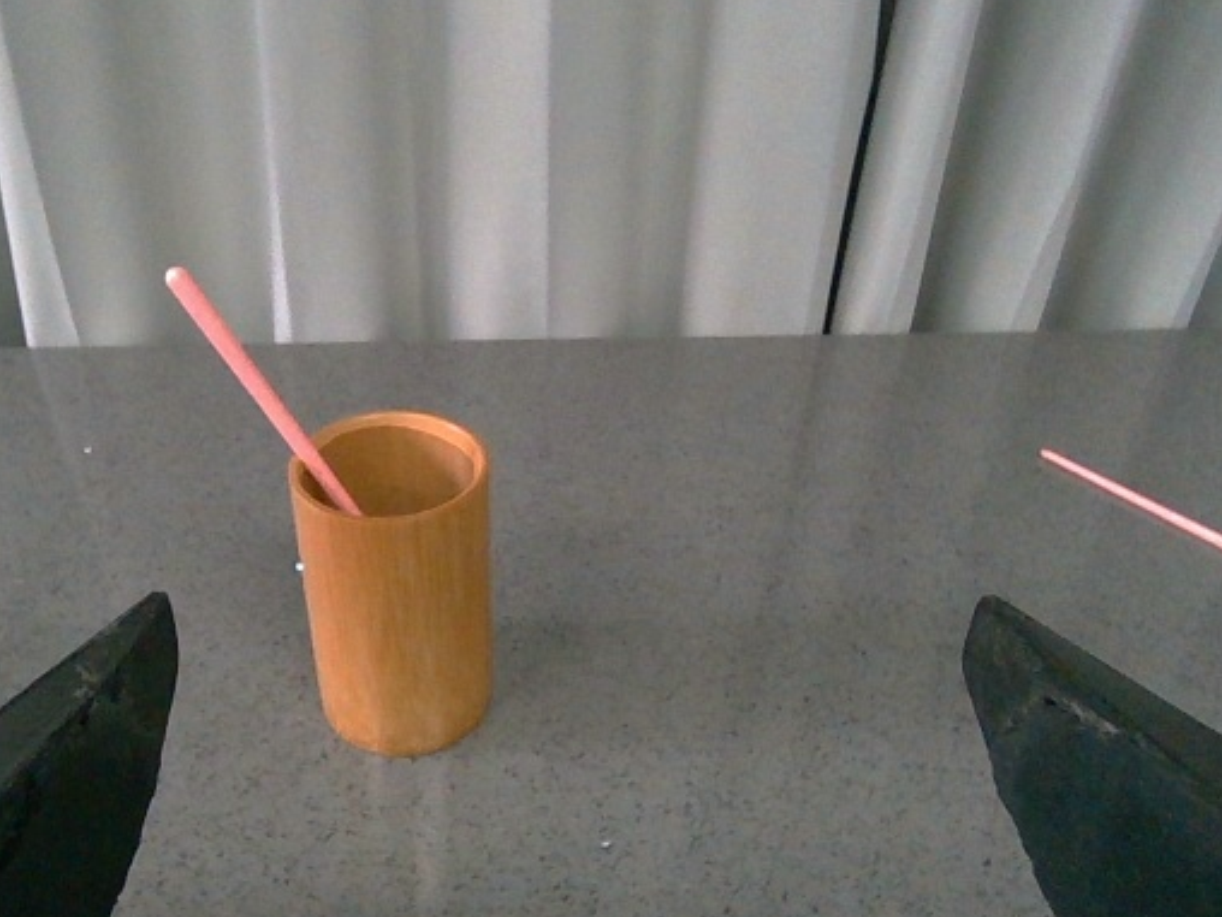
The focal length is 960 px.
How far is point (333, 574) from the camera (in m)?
0.36
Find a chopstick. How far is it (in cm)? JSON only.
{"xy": [256, 383], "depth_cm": 35.6}
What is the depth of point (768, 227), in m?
0.74
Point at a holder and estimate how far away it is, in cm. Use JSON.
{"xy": [400, 600], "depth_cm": 36.1}
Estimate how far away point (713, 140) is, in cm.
70.6
